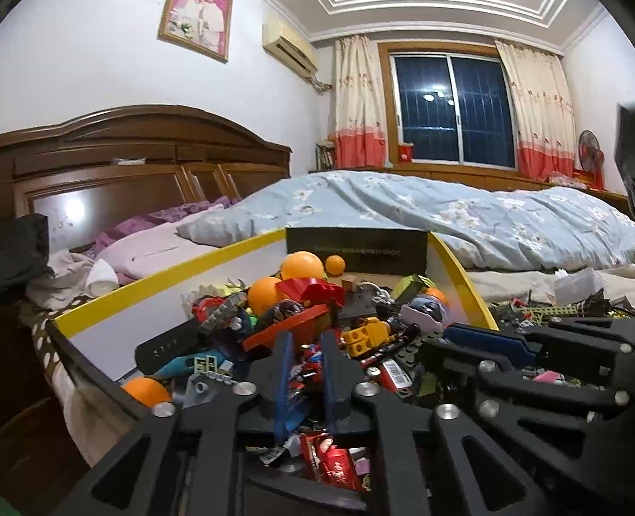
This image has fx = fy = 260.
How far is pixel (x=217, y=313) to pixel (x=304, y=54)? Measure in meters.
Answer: Approx. 2.51 m
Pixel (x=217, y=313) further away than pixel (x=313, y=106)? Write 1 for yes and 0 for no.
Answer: 0
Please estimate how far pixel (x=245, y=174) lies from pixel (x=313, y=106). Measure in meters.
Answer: Approx. 1.64 m
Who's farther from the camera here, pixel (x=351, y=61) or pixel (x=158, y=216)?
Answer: Pixel (x=351, y=61)
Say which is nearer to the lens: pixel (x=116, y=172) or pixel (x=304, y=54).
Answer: Pixel (x=116, y=172)
